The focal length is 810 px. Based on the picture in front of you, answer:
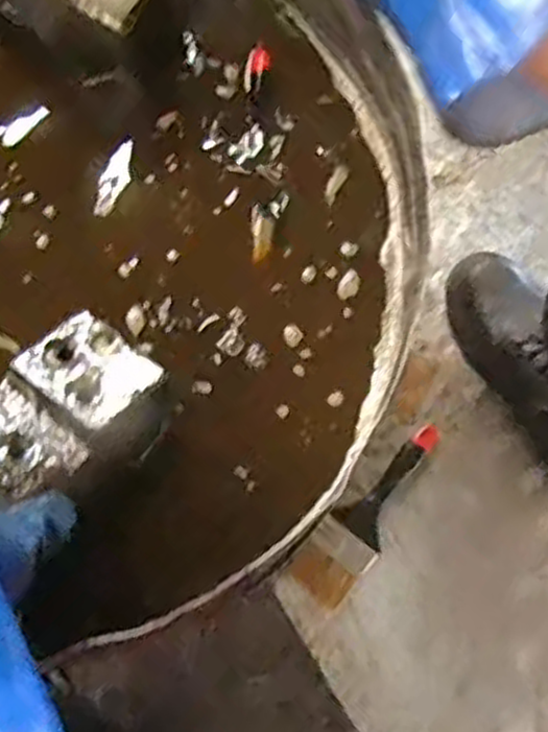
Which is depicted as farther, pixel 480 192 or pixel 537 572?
pixel 480 192

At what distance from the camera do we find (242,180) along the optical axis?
59.7 centimetres

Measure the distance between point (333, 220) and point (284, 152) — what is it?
6.5cm

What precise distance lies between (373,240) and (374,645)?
398 mm

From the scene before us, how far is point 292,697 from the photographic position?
0.765 metres

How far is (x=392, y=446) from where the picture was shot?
81.5 centimetres

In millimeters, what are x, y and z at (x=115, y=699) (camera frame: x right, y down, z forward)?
(-147, 309, 748)

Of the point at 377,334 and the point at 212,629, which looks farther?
the point at 212,629

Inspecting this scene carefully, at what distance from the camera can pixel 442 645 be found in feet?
2.537

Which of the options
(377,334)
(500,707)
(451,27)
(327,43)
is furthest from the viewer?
(500,707)

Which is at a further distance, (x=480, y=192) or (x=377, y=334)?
(x=480, y=192)

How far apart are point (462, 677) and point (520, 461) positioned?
0.730ft

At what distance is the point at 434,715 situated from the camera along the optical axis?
0.754 metres

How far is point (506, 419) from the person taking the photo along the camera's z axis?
84.3 cm

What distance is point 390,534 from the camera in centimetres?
79.4

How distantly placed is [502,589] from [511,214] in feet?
1.356

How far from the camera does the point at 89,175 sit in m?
0.596

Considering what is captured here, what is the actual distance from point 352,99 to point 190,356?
0.235 meters

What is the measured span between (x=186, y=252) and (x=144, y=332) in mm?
69

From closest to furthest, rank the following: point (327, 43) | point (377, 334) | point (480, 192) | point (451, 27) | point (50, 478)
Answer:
point (451, 27)
point (50, 478)
point (377, 334)
point (327, 43)
point (480, 192)

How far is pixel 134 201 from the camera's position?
23.36 inches

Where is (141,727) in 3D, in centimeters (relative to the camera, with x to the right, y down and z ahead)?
(-12.3, 33.5, 74.8)

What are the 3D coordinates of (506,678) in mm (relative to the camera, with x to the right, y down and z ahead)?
(222, 297, 771)
